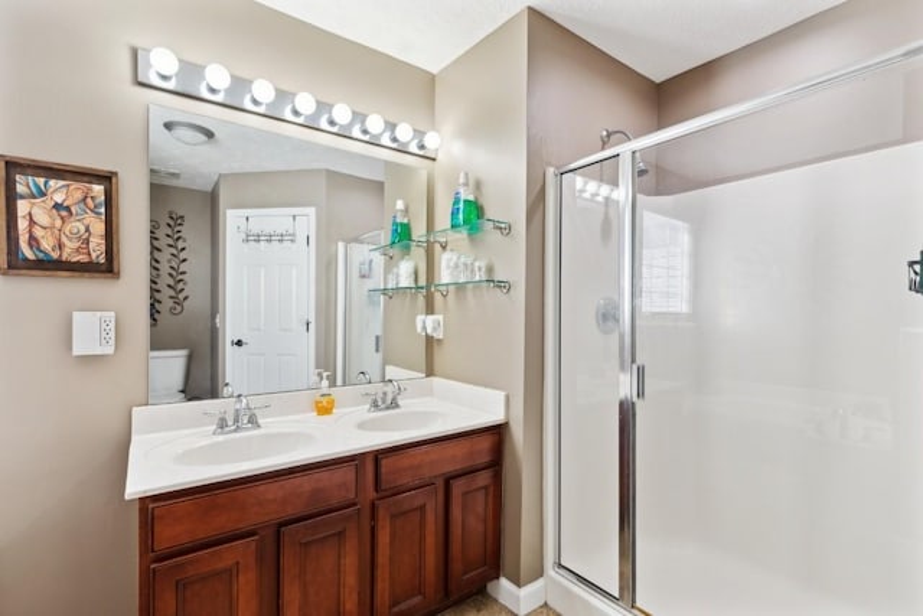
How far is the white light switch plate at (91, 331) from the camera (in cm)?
156.7
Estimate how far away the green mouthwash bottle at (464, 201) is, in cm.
215.4
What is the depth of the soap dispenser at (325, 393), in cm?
202.4
